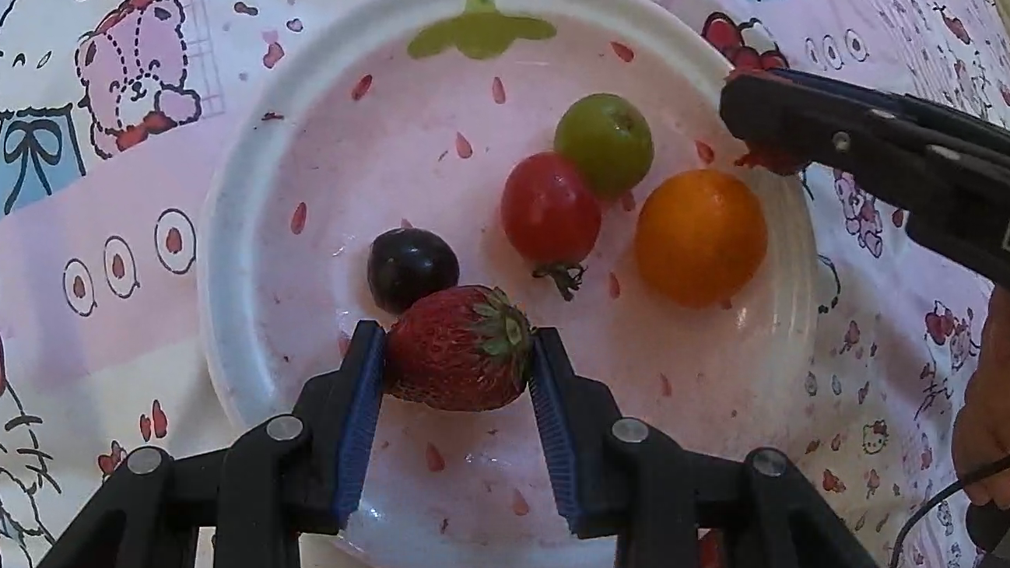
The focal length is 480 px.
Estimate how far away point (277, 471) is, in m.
0.06
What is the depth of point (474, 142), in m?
0.16
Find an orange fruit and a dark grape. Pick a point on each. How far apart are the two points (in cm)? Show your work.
Orange fruit: at (700, 237), depth ≈ 12.4 cm
Dark grape: at (412, 269), depth ≈ 12.8 cm
Gap across the image ≈ 8.2 cm
Depth gap = 12.8 - 12.4 = 0.4 cm
Total distance = √(gap across the image² + depth gap²) = √(8.2² + 0.4²) = 8.2 cm
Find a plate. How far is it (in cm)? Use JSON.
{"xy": [235, 263], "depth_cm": 11.7}
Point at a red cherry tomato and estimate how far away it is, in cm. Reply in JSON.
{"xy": [551, 208], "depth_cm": 13.1}
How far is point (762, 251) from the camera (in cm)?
12.9
